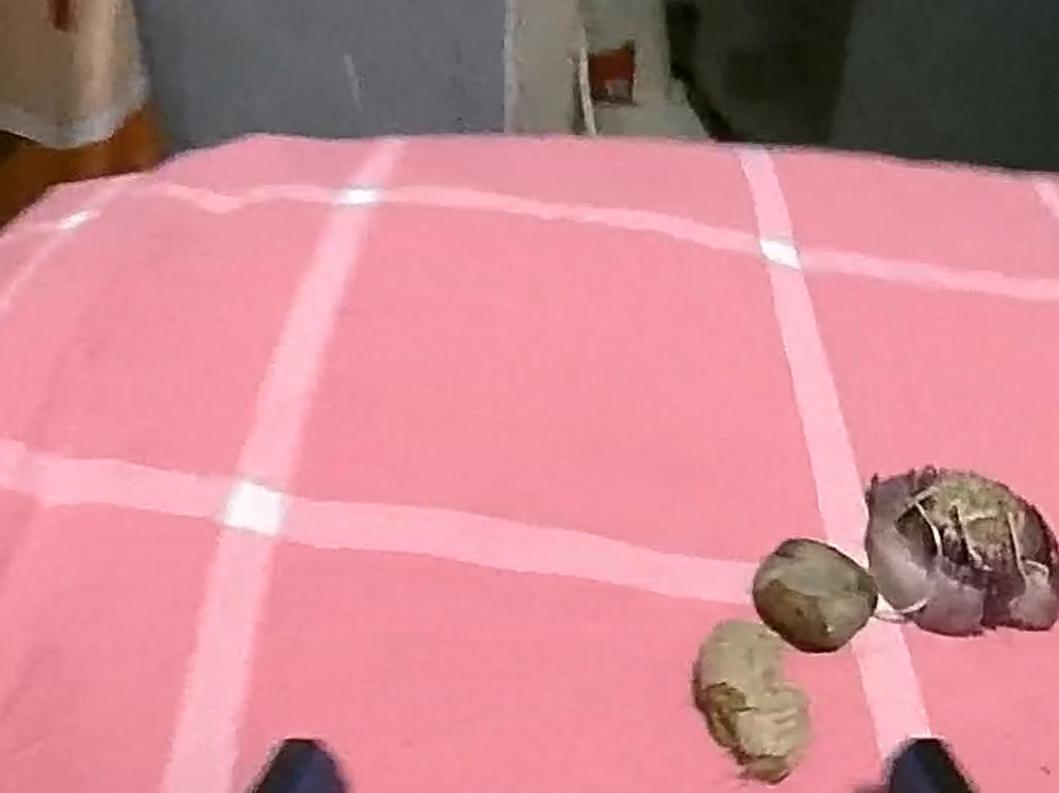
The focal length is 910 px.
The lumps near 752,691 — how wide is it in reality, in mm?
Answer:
Roughly 15 mm.
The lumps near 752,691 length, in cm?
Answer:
About 2.6 cm, I think.
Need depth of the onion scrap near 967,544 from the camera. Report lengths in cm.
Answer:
14.7 cm.
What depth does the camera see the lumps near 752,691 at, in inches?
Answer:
It's about 5.2 in away.
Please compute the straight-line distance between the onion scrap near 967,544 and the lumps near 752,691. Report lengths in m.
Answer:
Somewhere around 0.048 m.
